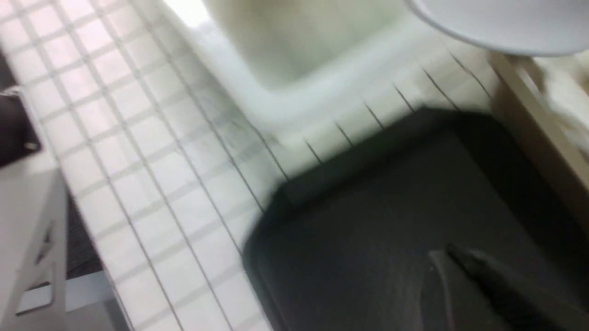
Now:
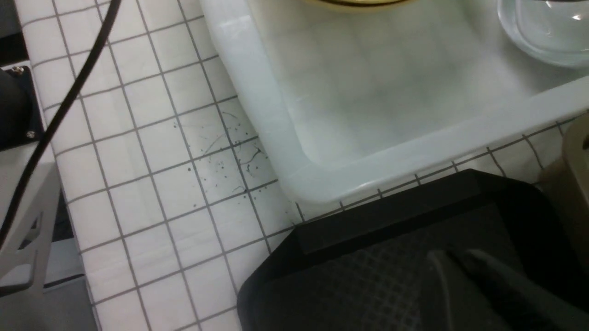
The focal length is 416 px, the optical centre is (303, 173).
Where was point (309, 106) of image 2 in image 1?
[276, 80]
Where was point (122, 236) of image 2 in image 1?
[129, 219]
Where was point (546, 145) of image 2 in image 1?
[490, 77]
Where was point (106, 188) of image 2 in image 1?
[108, 180]
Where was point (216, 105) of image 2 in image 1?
[193, 93]
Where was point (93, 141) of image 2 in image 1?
[88, 142]
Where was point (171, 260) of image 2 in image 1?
[176, 233]
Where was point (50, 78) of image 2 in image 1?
[42, 96]
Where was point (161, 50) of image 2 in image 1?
[136, 56]
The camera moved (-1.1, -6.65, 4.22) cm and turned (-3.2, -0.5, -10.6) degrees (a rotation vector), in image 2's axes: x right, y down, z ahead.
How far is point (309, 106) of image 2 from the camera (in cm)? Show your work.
Same point in image 1: (276, 80)
Lens distortion: small
Without the rotation = (276, 80) rotated by (3.2, 0.5, 10.6) degrees = (299, 52)
Disparity in y = 52 - 106 = -54 px
Pixels from centre = 52 - 173 = -121 px
Depth = (focal length * move down - pixels from centre * move ahead) / disparity = (416 * (-6.65) - (-121) * 4.22) / (-54) = (-2766.4 - (-510.62)) / (-54) = -2255.78 / (-54) = 41.8 cm
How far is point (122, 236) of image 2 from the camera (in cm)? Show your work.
Same point in image 1: (129, 219)
Lens distortion: small
Without the rotation = (129, 219) rotated by (3.2, 0.5, 10.6) degrees = (130, 163)
Disparity in y = 163 - 236 = -73 px
Pixels from centre = 163 - 173 = -10 px
Depth = (focal length * move down - pixels from centre * move ahead) / disparity = (416 * (-6.65) - (-10) * 4.22) / (-73) = (-2766.4 - (-42.2)) / (-73) = -2724.2 / (-73) = 37.3 cm
